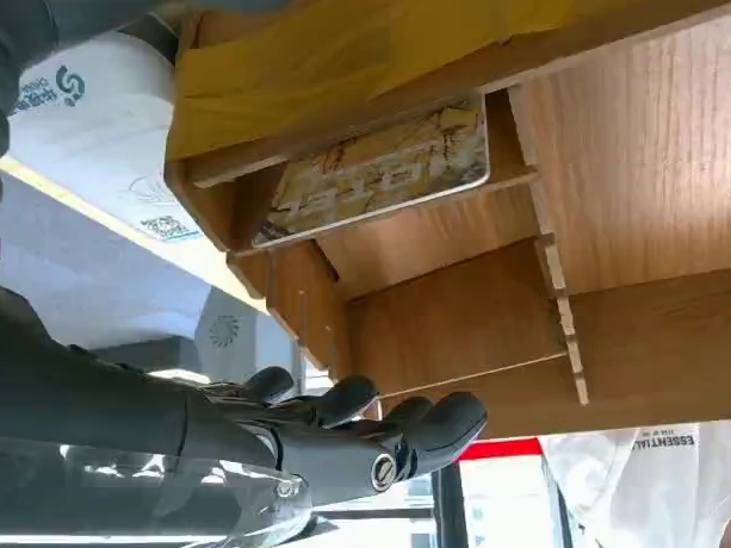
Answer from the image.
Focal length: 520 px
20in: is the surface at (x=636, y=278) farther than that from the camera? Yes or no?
No

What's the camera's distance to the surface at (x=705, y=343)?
About 8.5in.

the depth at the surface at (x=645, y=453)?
Roughly 30.8in.

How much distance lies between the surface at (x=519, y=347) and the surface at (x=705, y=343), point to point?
It comes to 3.1in.

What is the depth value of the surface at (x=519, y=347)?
Roughly 8.2in.

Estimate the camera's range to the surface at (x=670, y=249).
It's roughly 8.5in from the lens.

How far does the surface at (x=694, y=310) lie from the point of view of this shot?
About 8.7in from the camera.

